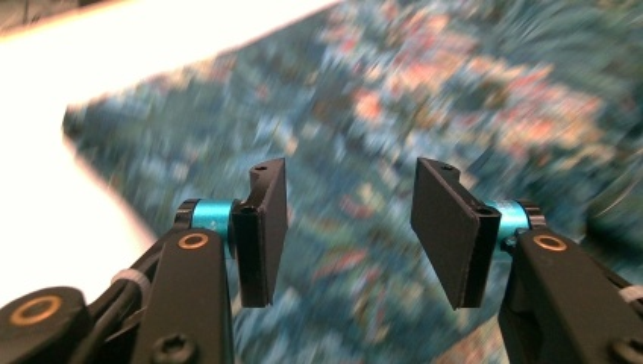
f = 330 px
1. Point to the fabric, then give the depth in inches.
column 393, row 114, 8.2 inches
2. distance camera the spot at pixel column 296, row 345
4.8 inches
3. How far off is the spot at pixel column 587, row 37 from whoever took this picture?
10.5 inches
